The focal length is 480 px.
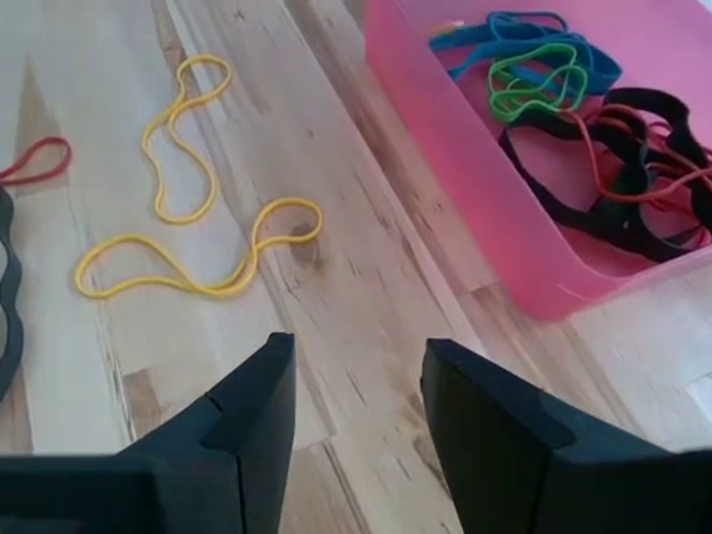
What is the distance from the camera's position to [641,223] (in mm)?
268

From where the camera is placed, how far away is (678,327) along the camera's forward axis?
0.900 feet

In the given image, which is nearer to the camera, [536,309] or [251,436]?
[251,436]

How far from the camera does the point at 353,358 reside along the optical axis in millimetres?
242

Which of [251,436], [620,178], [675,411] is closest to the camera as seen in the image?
[251,436]

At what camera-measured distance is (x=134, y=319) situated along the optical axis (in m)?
0.236

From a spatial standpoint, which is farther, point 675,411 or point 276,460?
point 675,411

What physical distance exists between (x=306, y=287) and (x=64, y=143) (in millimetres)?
178

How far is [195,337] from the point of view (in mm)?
236

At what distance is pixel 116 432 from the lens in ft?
0.691

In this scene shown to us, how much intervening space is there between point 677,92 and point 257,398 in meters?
0.393

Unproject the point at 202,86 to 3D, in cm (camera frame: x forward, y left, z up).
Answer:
(31.9, 10.4, 12.2)

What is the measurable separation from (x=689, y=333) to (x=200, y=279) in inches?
10.44

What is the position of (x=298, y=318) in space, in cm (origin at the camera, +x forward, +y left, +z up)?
(24.8, 3.0, -2.6)

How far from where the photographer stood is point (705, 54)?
31.9 centimetres

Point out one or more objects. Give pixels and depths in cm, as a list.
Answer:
- pink bin (533,236): 23.0 cm

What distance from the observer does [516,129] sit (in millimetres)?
333

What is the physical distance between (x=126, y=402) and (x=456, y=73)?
0.966ft
